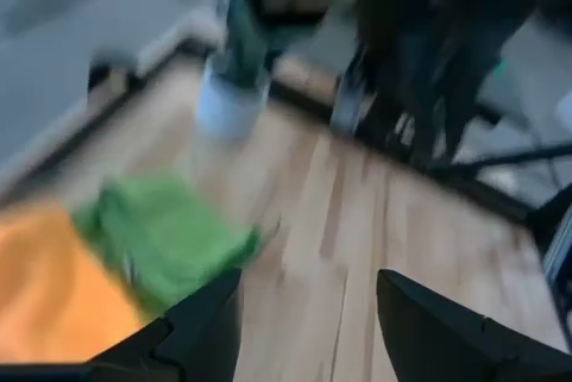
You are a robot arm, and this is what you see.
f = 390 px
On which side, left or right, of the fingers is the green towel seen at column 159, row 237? Left
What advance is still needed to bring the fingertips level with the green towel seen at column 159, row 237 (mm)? 243mm
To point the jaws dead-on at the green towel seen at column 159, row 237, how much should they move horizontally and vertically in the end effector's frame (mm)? 122mm to the left and 88mm down
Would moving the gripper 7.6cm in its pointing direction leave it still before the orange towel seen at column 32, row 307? Yep
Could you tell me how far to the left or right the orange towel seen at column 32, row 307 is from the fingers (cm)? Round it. 18cm to the left
